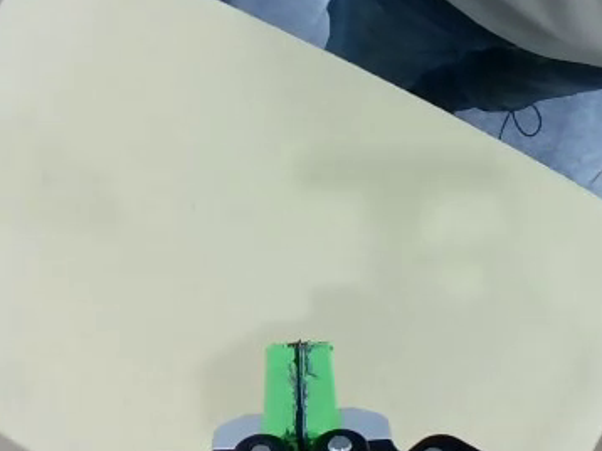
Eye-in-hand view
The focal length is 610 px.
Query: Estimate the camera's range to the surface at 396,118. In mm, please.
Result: The depth is 242 millimeters.
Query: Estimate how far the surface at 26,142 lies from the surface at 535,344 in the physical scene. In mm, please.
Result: The distance is about 233 millimeters.
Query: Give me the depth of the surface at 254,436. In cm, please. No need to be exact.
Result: Depth: 10 centimeters.
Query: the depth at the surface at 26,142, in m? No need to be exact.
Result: About 0.25 meters from the camera.
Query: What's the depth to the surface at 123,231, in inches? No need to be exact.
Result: 10 inches, roughly.
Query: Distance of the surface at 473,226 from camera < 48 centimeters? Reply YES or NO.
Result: YES.
